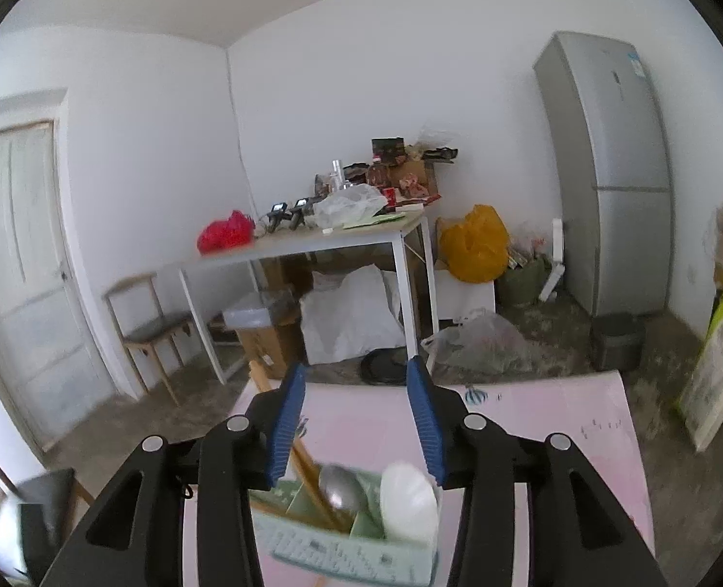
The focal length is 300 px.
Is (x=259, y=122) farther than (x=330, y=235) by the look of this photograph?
Yes

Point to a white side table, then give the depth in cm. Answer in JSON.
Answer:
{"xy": [308, 246], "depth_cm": 97.1}

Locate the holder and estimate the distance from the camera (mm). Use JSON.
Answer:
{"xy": [352, 541], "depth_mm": 146}

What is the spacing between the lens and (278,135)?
2191 millimetres

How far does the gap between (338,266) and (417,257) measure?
0.515m

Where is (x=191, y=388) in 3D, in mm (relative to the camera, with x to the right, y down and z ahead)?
(-997, 558, 1479)

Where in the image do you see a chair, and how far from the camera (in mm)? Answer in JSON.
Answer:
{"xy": [148, 323], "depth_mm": 1457}

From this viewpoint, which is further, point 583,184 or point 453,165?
point 453,165

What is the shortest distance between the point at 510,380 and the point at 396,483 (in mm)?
1163

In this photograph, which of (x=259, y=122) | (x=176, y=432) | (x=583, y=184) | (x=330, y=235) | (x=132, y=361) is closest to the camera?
(x=330, y=235)

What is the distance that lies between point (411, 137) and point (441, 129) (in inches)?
10.34

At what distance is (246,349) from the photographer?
147.1 cm

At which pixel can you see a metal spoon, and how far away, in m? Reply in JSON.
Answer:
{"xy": [340, 483], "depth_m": 0.191}

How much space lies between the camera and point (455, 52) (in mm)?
1520

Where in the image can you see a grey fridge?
[608,169]

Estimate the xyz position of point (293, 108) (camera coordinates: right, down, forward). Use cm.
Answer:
(-55.1, -152.9, 206.4)

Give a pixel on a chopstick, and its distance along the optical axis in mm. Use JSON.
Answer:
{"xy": [308, 464], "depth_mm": 210}

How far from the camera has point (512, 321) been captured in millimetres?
1590

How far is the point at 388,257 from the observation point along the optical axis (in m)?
1.829

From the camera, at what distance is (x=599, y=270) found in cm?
123.2

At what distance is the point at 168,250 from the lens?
172.7 centimetres

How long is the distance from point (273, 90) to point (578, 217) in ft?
8.278

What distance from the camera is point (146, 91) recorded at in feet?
4.493
